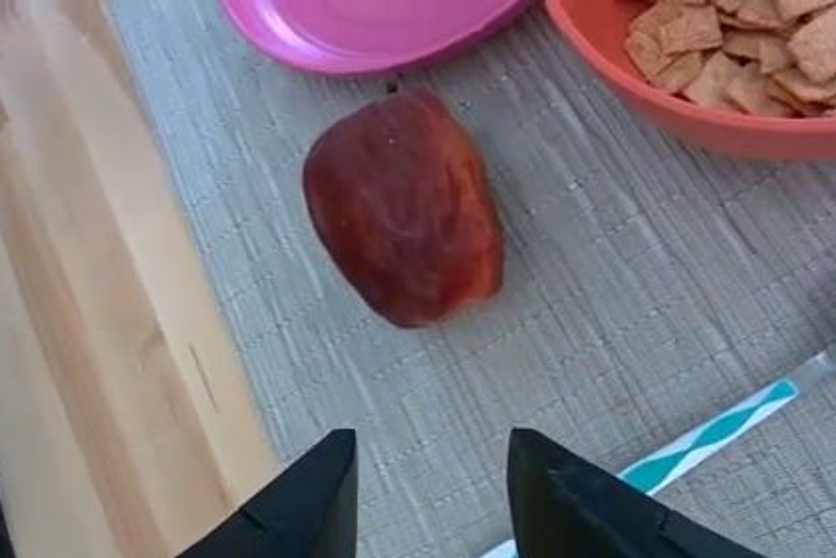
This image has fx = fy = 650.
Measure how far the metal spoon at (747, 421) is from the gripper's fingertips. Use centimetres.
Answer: 13.1 cm.
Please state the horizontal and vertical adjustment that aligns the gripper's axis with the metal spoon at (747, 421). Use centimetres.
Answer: Right by 9.9 cm; down by 3.2 cm.
